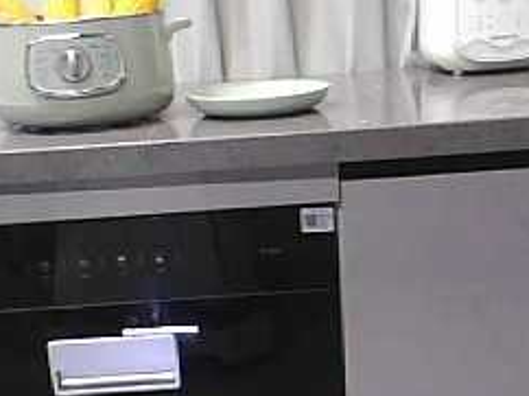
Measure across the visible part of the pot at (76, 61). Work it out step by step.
Physical size: about 12.6 cm
Edges: (73, 20), (81, 125)
Apparent size = sqrt((81 - 73)^2 + (125 - 20)^2) = 105 px
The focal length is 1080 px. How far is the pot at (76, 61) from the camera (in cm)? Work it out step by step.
Depth = focal length * physical size / apparent size = 1080 * 12.6 / 105 = 129.6 cm
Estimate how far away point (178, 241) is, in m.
1.337
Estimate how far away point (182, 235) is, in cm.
133.4
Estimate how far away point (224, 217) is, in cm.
132.8
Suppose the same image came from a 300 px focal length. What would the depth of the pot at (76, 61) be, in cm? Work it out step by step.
Depth = focal length * physical size / apparent size = 300 * 12.6 / 105 = 36.0 cm
